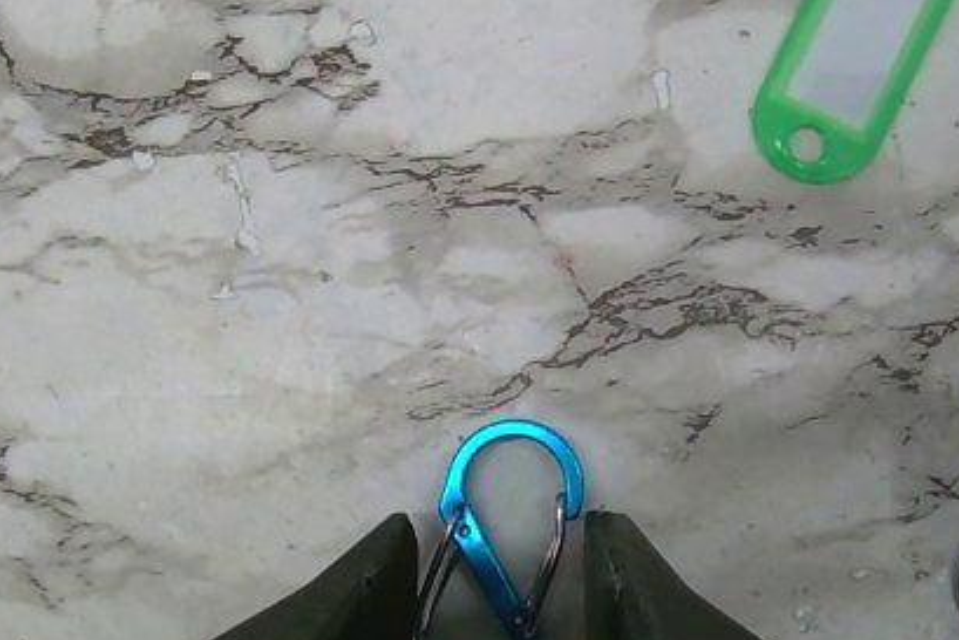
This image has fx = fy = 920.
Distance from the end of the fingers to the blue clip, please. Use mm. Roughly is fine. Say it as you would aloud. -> six millimetres
